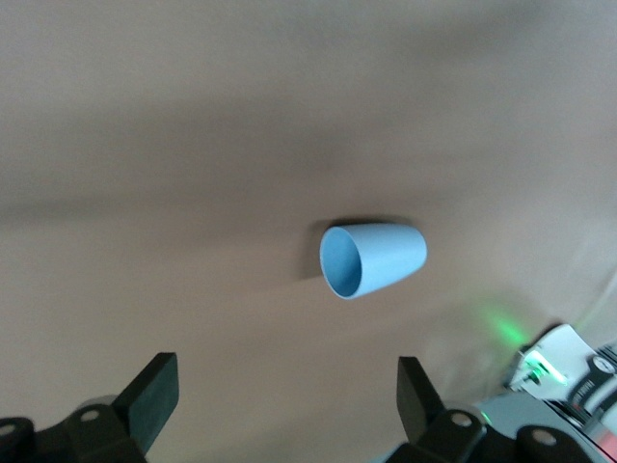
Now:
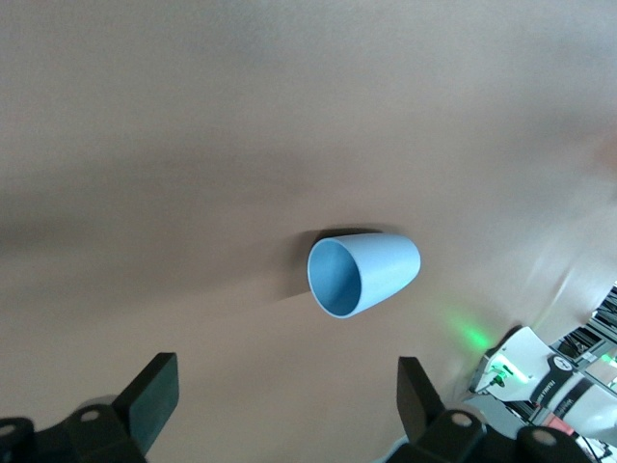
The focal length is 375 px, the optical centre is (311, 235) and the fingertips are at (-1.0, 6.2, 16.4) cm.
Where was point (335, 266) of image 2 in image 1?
[345, 253]
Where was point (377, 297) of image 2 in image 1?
[380, 282]
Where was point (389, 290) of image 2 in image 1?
[392, 277]
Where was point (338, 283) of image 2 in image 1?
[347, 268]
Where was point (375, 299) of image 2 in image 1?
[378, 284]
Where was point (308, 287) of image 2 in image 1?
[320, 271]
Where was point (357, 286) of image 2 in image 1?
[358, 272]
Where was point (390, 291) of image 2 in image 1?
[394, 278]
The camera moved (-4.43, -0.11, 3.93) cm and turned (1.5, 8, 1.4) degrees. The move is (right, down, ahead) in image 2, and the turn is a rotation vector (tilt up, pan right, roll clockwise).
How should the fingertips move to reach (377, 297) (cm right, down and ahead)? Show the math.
Same point in image 1: (380, 282)
Lens distortion: small
Without the rotation = (380, 282) rotated by (-1.5, -8, -1.4) degrees = (328, 290)
Shift in x = 328 − 377 = -49 px
Pixels from centre = 328 − 311 = 17 px
Depth = (focal length × move right − pixels from centre × move ahead) / shift = (375 × (-4.43) − 17 × 3.93) / (-49) = (-1661.25 − 66.81) / (-49) = -1728.06 / (-49) = 35.3 cm
Right of the camera = (x − centre x) × depth / focal length = (377 − 311) × 35.3 / 375 = 6.2 cm
Down from the camera = (y − centre y) × depth / focal length = (297 − 235) × 35.3 / 375 = 5.8 cm
From the fingertips = (right, down, depth) − fingertips = (6.2, 5.8, 35.3) − (-1.0, 6.2, 16.4) = (7.2, -0.4, 18.9) cm
Between the fingers? no
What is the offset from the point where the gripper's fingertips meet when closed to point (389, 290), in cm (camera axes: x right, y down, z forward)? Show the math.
Same point in image 1: (392, 277)
Lens distortion: small
Without the rotation = (392, 277) rotated by (-1.5, -8, -1.4) degrees = (340, 285)
Shift in x = 340 − 389 = -49 px
Pixels from centre = 340 − 311 = 29 px
Depth = (focal length × move right − pixels from centre × move ahead) / shift = (375 × (-4.43) − 29 × 3.93) / (-49) = (-1661.25 − 113.97) / (-49) = -1775.22 / (-49) = 36.2 cm
Right of the camera = (x − centre x) × depth / focal length = (389 − 311) × 36.2 / 375 = 7.5 cm
Down from the camera = (y − centre y) × depth / focal length = (290 − 235) × 36.2 / 375 = 5.3 cm
From the fingertips = (right, down, depth) − fingertips = (7.5, 5.3, 36.2) − (-1.0, 6.2, 16.4) = (8.5, -0.9, 19.8) cm
Between the fingers? no
